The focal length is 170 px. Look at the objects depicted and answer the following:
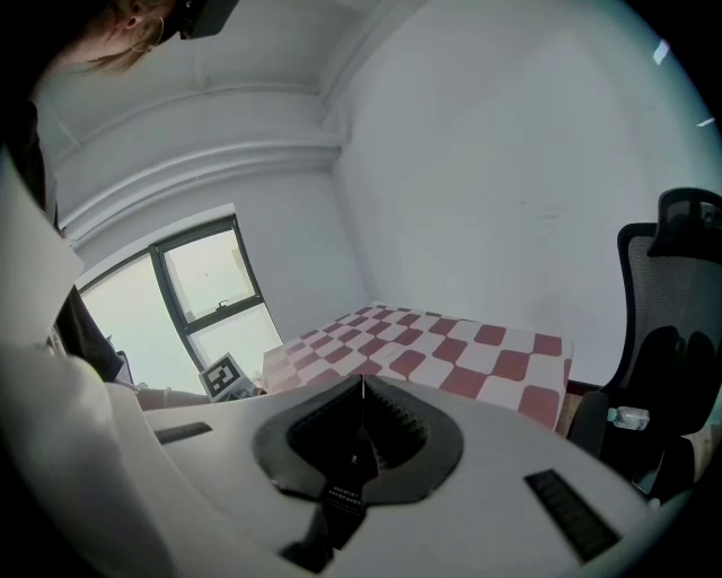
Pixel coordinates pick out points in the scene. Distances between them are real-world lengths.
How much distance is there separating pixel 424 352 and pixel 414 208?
0.994m

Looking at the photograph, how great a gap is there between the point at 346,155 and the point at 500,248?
4.788ft

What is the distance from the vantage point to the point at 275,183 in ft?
4.438

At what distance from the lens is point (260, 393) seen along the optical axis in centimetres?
23.4

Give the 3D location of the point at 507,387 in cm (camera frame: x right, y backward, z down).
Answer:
(25.5, -22.2, 17.1)

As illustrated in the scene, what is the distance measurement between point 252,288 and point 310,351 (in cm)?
142.7

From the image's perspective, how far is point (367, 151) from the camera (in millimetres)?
1144

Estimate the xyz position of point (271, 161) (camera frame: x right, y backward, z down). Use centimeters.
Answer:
(-78.8, -116.9, -111.8)

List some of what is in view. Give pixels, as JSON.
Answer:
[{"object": "black mesh office chair", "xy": [666, 329]}, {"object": "window", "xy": [209, 295]}]

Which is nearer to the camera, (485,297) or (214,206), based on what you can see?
(485,297)

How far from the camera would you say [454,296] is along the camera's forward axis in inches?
42.50

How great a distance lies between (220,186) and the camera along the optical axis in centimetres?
108.6

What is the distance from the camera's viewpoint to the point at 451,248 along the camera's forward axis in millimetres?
970

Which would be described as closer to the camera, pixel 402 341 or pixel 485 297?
pixel 402 341

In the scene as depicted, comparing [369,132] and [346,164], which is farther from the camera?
[346,164]

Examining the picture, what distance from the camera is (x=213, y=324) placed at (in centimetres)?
139.2

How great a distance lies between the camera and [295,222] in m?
1.493

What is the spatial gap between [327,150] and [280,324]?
1.700 meters
